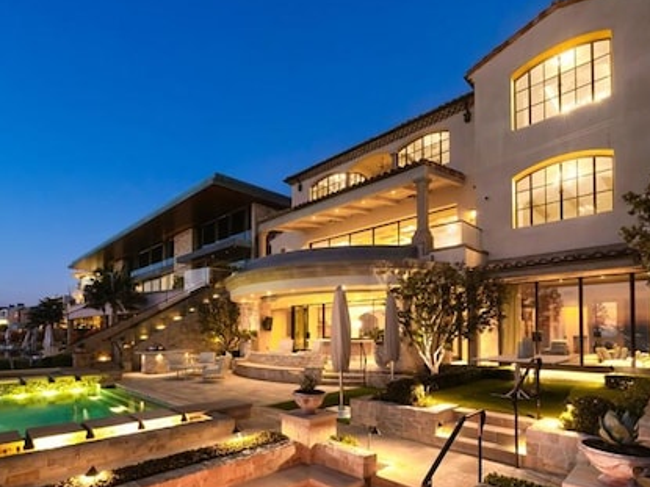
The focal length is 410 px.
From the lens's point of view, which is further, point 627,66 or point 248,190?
point 248,190

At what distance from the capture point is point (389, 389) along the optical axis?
9.88 meters

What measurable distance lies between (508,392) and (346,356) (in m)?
4.77

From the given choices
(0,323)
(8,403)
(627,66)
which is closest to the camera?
(8,403)

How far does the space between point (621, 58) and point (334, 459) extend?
53.9 ft

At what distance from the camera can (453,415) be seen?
30.0 ft

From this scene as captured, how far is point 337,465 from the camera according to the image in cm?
666

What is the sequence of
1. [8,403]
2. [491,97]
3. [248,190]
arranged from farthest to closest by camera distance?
[248,190] → [491,97] → [8,403]

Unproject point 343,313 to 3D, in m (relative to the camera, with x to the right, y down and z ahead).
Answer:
(0.43, 1.87, 10.58)

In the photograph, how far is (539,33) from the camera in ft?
57.0

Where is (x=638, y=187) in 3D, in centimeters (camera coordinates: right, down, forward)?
(1005, -172, 1454)

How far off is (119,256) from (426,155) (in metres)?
40.7

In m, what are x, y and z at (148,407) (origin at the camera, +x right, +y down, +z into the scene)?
(-5.58, 5.19, 12.02)

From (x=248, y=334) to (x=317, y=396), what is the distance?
45.9ft

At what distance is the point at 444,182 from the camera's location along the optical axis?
62.4 ft

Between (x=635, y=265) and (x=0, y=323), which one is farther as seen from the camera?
(x=0, y=323)

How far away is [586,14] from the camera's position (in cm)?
1641

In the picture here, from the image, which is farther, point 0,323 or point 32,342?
point 0,323

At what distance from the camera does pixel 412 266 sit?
1517 cm

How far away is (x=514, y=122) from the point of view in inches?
706

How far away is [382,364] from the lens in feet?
46.9

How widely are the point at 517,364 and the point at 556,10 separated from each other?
543 inches

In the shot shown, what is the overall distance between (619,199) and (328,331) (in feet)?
43.8
